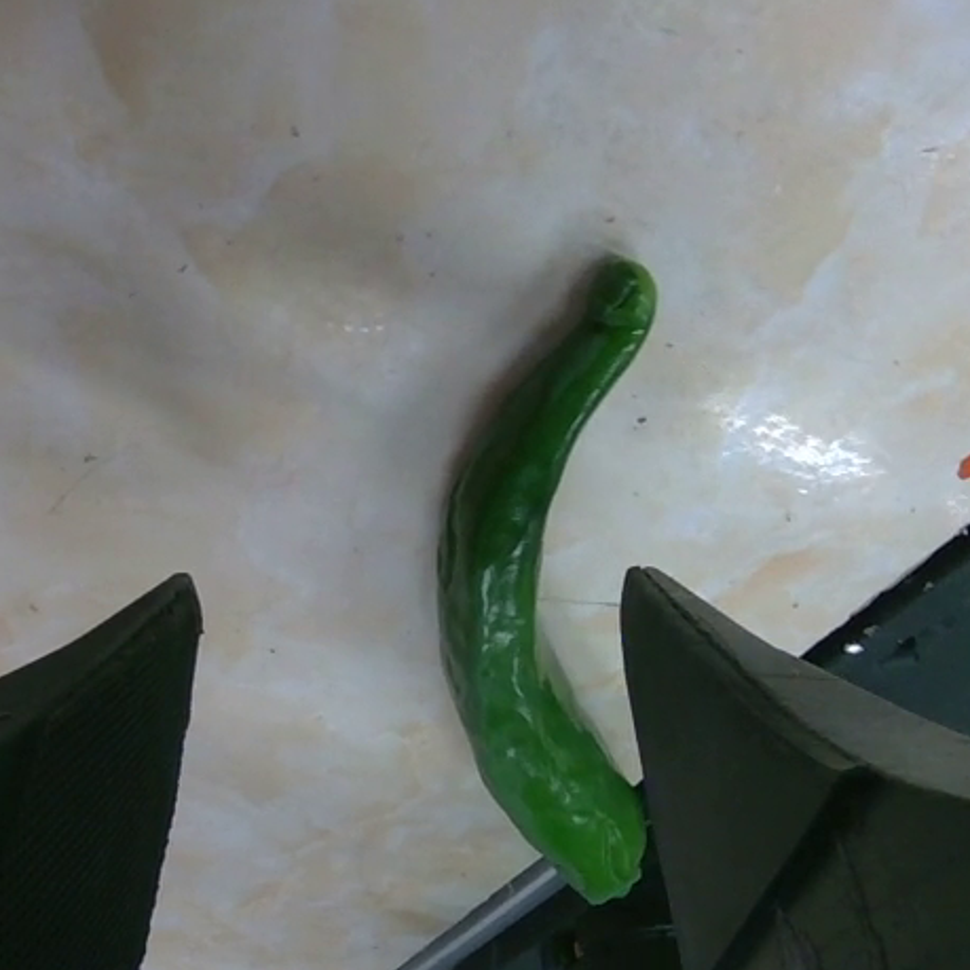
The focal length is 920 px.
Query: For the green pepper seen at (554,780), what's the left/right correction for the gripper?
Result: I need to move sideways to line up with the green pepper seen at (554,780), and the move is 3 cm right.
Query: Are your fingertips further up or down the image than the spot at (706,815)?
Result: The fingertips are further up in the image.
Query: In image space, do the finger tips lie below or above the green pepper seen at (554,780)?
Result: The finger tips appear above the green pepper seen at (554,780) in the photo.
